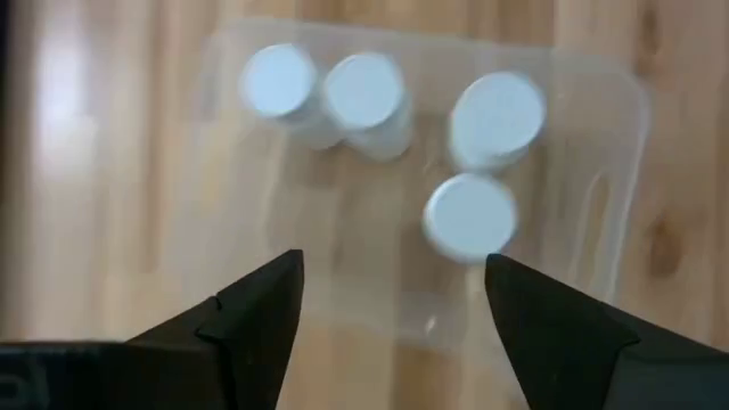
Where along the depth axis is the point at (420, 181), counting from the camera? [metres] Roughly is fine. 0.24 m or so.
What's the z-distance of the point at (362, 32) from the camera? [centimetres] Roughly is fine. Estimated at 25 cm.
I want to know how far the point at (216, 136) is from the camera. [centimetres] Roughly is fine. Roughly 26 cm from the viewpoint.
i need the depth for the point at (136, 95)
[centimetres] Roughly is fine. It's about 28 cm away.
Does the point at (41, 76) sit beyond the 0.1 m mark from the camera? Yes.
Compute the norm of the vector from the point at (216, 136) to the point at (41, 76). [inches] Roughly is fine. I get 6 in.
